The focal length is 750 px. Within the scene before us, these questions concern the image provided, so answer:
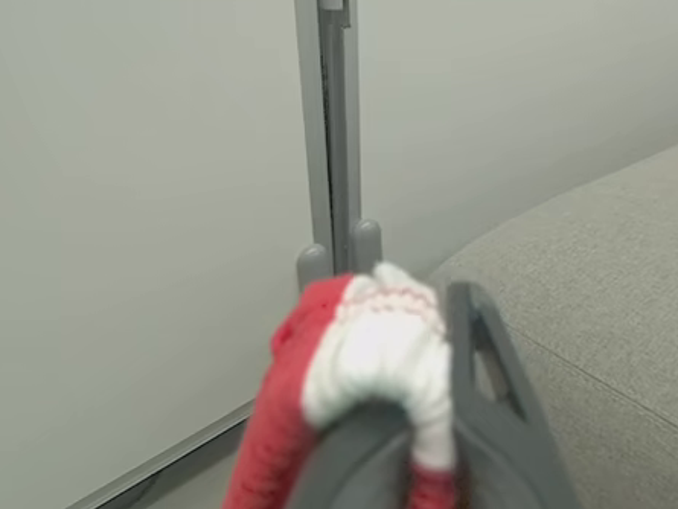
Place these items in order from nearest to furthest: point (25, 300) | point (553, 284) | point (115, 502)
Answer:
1. point (553, 284)
2. point (25, 300)
3. point (115, 502)

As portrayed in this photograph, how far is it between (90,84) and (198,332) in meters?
0.27

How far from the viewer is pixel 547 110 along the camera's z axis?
993 millimetres

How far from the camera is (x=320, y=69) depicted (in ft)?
2.48

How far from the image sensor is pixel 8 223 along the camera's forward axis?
61.6 cm

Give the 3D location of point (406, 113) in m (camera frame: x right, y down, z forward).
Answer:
(0.078, -0.161, 0.845)

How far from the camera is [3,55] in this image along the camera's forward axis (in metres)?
0.57

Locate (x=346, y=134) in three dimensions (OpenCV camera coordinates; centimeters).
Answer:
(1.0, -12.8, 80.3)

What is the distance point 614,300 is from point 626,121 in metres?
0.71

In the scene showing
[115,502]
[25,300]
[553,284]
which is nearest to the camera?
[553,284]

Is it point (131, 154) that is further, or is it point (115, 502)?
point (115, 502)

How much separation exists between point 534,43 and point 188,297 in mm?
529

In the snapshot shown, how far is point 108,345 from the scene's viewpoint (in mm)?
714

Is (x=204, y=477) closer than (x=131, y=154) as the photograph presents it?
No

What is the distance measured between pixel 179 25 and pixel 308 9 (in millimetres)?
134

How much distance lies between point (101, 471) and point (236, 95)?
1.273 feet

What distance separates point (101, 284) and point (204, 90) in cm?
19.3

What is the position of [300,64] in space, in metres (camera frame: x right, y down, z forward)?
(-0.035, -0.184, 0.733)

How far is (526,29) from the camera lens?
0.90 metres

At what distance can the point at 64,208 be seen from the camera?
641mm

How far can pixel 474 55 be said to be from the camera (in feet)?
2.85

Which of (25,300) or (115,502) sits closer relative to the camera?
(25,300)

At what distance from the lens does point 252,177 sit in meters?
0.75
